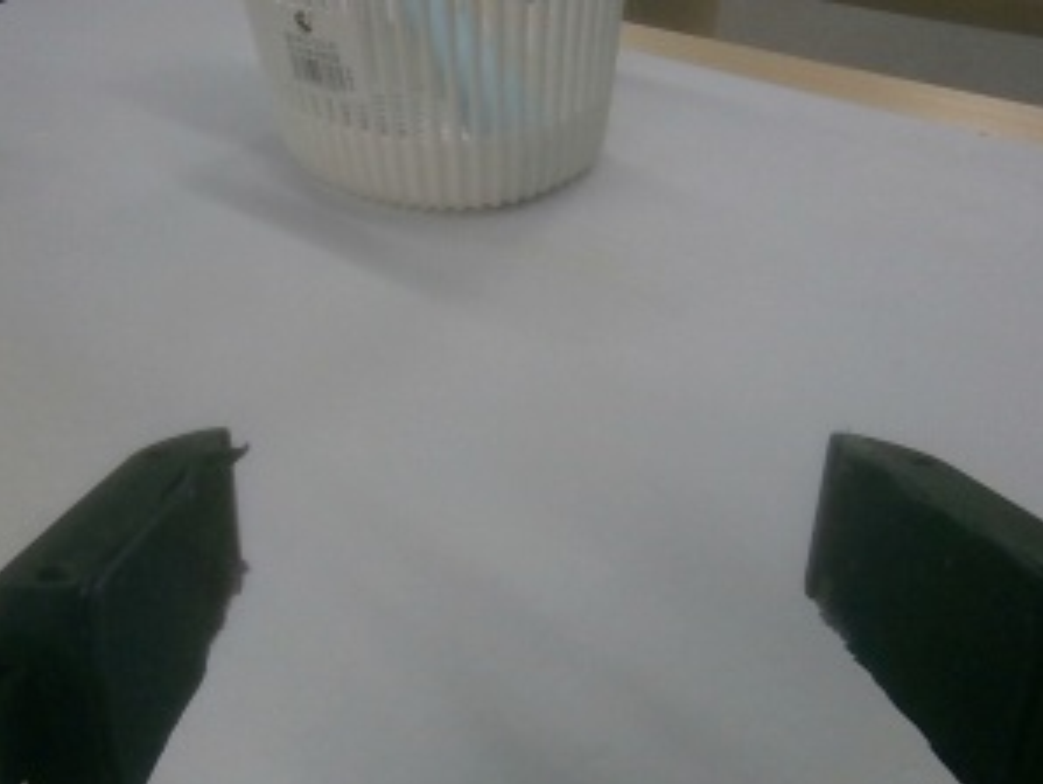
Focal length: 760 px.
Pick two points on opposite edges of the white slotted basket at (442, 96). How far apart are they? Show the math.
True size ~ 12.9 cm
Opposite edges: (278, 105), (607, 105)
Size in pixels = 607 - 278 = 329 px
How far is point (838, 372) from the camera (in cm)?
22.7
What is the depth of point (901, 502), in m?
0.08
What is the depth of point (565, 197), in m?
0.31
